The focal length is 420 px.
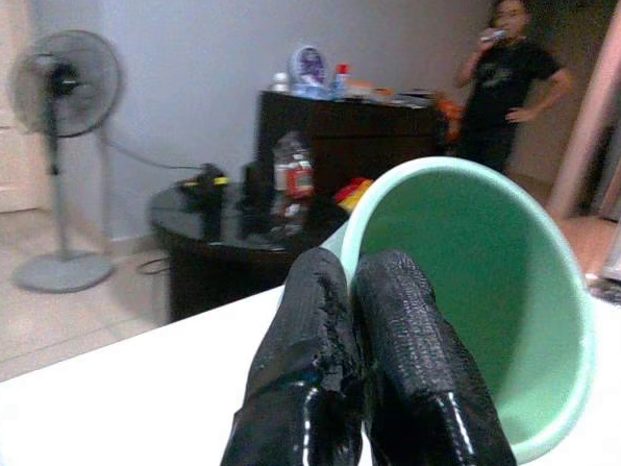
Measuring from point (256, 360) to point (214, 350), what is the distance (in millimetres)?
336

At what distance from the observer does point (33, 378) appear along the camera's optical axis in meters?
0.333

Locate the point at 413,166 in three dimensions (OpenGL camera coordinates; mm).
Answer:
(27, 18, -111)

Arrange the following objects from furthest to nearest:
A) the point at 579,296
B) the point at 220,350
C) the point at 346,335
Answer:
the point at 220,350
the point at 579,296
the point at 346,335

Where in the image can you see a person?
[503, 74]

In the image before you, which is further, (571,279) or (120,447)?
(120,447)

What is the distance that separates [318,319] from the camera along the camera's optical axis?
66mm

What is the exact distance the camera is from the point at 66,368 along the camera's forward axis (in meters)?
0.347

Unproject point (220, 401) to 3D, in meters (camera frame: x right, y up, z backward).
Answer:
(-0.068, -0.129, -0.322)

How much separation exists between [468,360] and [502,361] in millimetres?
79

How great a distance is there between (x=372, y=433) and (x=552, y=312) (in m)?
0.082

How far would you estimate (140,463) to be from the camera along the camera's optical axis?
0.884ft

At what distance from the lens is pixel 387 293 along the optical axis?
74mm

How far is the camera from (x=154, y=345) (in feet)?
1.257

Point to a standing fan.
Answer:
(57, 90)

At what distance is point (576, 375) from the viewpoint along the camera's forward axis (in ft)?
0.361

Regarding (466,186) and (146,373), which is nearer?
(466,186)

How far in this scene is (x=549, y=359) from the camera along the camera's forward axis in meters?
0.117

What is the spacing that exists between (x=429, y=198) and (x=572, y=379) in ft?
0.201
